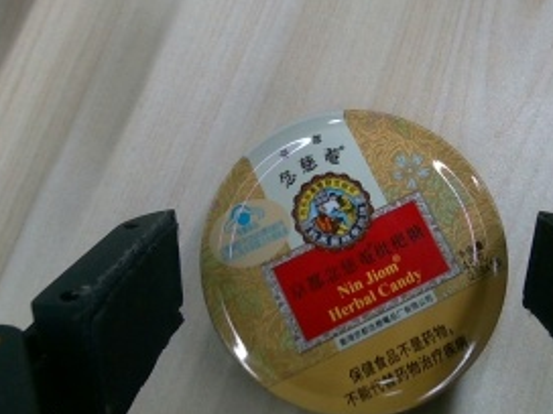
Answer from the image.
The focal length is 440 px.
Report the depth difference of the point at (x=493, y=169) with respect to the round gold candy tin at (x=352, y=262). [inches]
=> 0.9 in behind.
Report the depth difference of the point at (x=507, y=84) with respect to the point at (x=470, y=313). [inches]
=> 1.2 in behind.
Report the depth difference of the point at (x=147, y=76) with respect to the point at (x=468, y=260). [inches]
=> 1.6 in behind.
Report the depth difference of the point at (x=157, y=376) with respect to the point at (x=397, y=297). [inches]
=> 1.0 in behind.
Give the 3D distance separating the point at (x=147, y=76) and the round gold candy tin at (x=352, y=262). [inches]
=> It's about 3.3 in.
